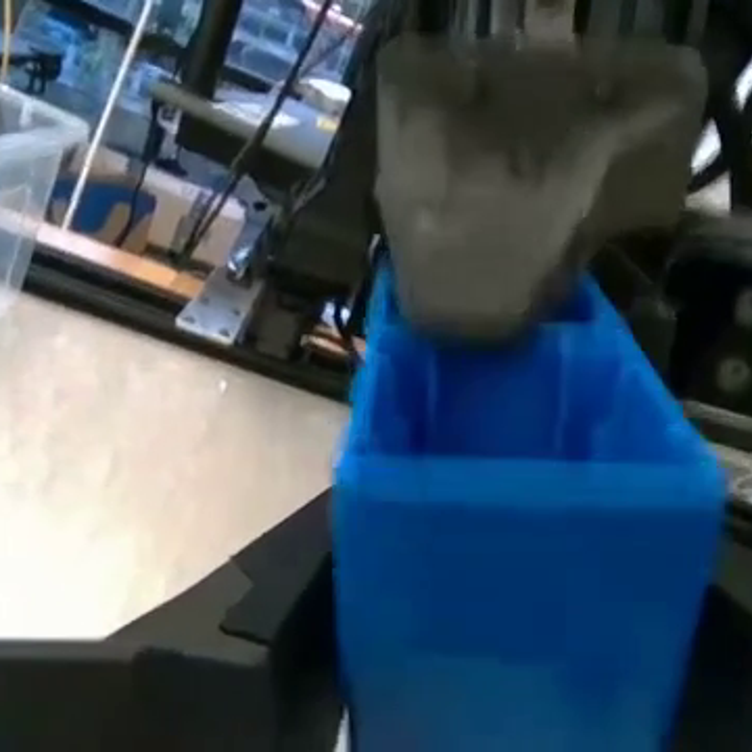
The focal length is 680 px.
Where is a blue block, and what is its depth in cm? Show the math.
Location: (531, 479)
Edge pixels: (335, 512), (721, 512)
Apparent span = 721 - 335 = 386 px
True span ≈ 3.4 cm
Distance from the camera = focal length * true span / apparent span = 680 * 3.4 / 386 = 6.0 cm
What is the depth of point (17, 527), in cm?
33.6
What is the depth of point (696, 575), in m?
0.061
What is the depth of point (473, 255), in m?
0.094
